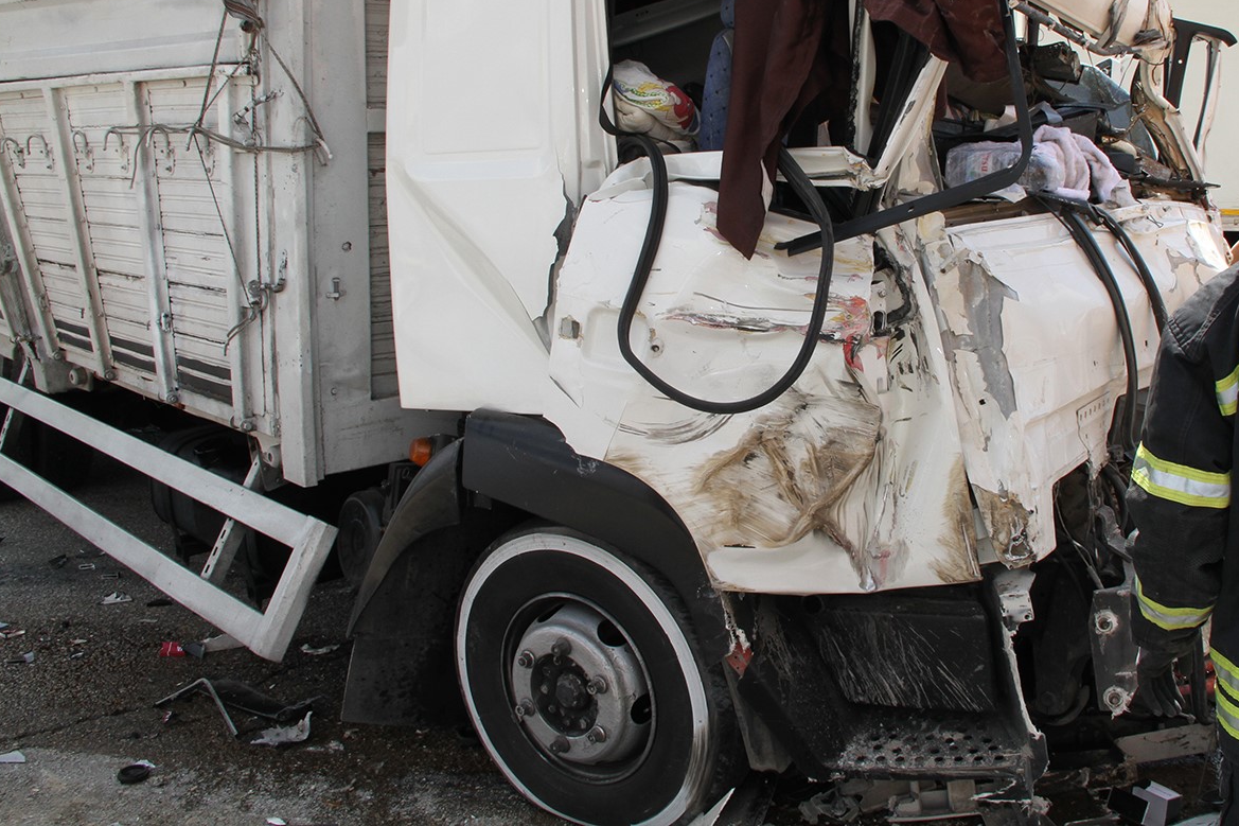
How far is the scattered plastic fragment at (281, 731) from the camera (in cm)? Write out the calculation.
Edges: (250, 741), (312, 716)
Physical size ~ 20.7 cm
Size in pixels = sqrt((312 - 250)**2 + (741 - 716)**2) = 67 px
Focal length ~ 1130 px
Depth = focal length * physical size / size in pixels = 1130 * 20.7 / 67 = 349.1 cm
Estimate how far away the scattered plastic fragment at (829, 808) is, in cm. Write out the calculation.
Edges: (798, 808), (859, 803)
Physical size ~ 14.8 cm
Size in pixels = sqrt((859 - 798)**2 + (808 - 803)**2) = 61 px
Depth = focal length * physical size / size in pixels = 1130 * 14.8 / 61 = 274.2 cm
